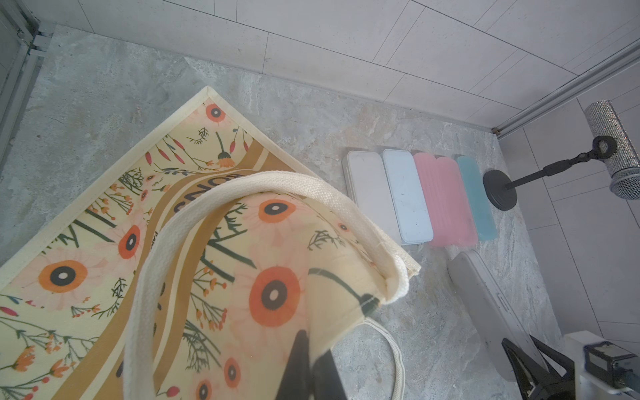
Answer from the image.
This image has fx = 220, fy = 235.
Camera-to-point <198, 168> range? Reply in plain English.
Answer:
Relative to the camera, point <198, 168> sits at a depth of 36.0 centimeters.
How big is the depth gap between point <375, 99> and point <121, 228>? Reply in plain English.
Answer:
From the camera, point <375, 99> is more distant than point <121, 228> by 28.6 centimeters.
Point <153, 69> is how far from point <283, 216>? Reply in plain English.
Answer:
A straight line from point <283, 216> to point <153, 69> would be 43.9 centimeters long.
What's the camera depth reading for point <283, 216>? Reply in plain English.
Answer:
The estimated depth of point <283, 216> from the camera is 15.0 centimeters.
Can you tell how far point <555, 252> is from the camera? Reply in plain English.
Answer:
Measured from the camera, point <555, 252> is 62.9 centimeters away.
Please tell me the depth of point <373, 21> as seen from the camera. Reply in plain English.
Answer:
Measured from the camera, point <373, 21> is 42.0 centimeters away.
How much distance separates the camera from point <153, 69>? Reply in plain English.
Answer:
Relative to the camera, point <153, 69> sits at a depth of 40.2 centimeters.
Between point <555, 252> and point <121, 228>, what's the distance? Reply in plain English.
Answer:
Going straight from point <555, 252> to point <121, 228> covers 101.0 centimeters.
